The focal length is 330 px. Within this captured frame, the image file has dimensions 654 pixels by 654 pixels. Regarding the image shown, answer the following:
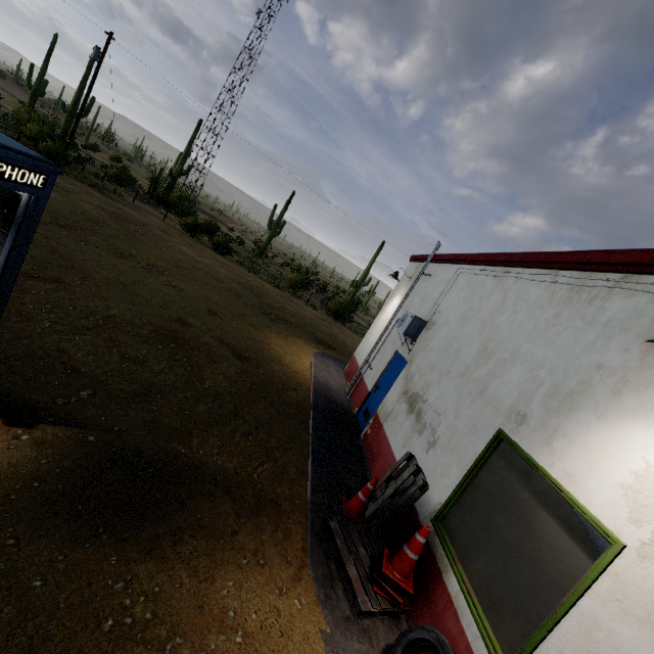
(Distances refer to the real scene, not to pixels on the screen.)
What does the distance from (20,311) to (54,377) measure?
187cm

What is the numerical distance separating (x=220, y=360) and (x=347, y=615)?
5523 millimetres

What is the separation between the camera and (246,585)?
10.9 ft

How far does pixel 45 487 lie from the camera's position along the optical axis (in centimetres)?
318

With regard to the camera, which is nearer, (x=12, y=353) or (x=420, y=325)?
(x=12, y=353)

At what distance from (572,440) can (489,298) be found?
3.18m

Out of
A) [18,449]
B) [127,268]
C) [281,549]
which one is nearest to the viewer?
[18,449]

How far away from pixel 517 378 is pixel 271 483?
3.81 m

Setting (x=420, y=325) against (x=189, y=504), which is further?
(x=420, y=325)

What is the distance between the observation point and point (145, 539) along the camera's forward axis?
10.6ft

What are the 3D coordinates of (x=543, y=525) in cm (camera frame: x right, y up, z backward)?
(209, -192, -316)

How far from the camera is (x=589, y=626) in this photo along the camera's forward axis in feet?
8.02

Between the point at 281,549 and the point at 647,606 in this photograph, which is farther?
the point at 281,549

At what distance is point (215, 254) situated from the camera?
23.5 metres

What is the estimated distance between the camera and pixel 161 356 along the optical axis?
6.55 meters

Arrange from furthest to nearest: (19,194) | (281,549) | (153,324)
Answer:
1. (153,324)
2. (281,549)
3. (19,194)

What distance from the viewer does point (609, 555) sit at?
2.53m

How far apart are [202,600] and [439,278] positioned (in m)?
7.90

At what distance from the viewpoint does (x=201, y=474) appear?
4301 millimetres

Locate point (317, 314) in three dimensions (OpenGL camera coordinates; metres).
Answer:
(-0.70, 0.92, -23.67)

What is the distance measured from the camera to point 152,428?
464 centimetres

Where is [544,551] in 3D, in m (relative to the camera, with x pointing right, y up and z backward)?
(2.02, -2.08, -3.04)

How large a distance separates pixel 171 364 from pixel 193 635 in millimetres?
4579
